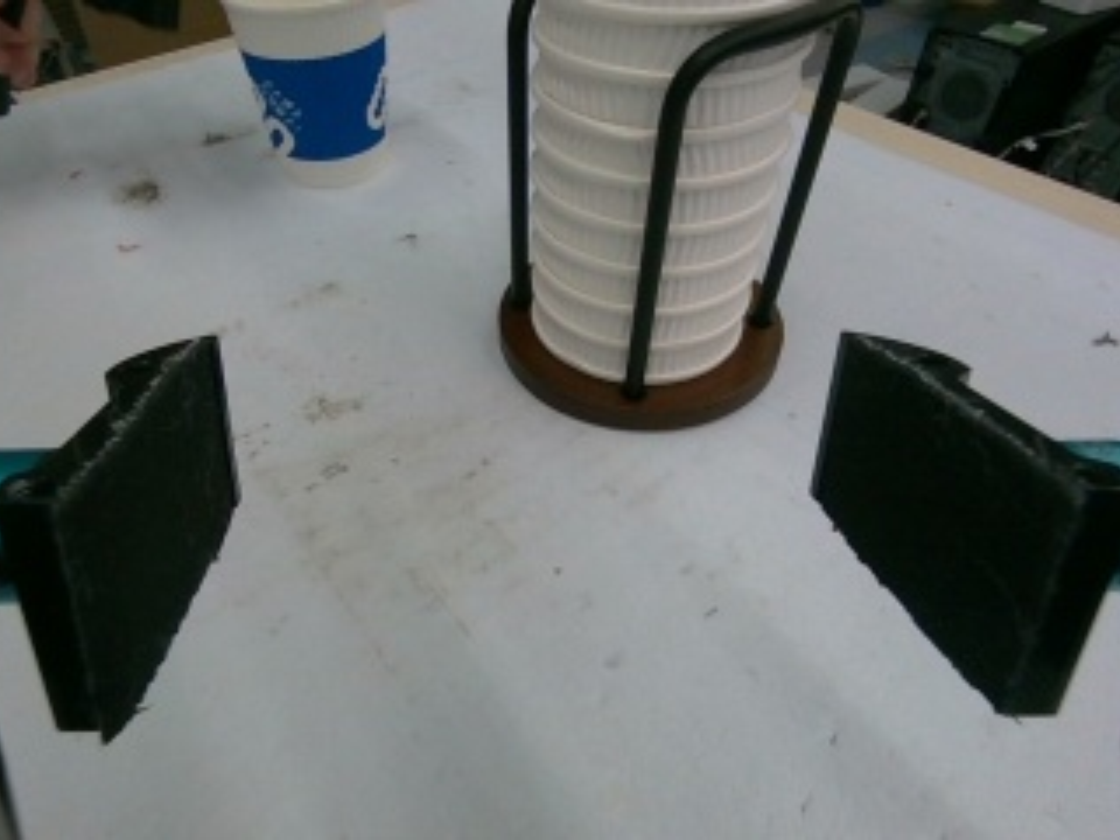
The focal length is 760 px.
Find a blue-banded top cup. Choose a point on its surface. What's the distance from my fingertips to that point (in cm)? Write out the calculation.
Where the fingertips would meet: at (525, 463), depth ≈ 11.2 cm
Blue-banded top cup: at (313, 43), depth ≈ 34.0 cm
Ahead = object depth − fingertip depth = 34.0 − 11.2 = 22.8 cm
Right of the fingertips ≈ -7.7 cm
Down from the fingertips ≈ -17.5 cm
Straight-line distance = √(ahead² + right² + down²) = √(22.8² + (-7.7)² + (-17.5)²) = 29.8 cm
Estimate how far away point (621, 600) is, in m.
0.217
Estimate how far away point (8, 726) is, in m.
0.199
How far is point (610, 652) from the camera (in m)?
0.206
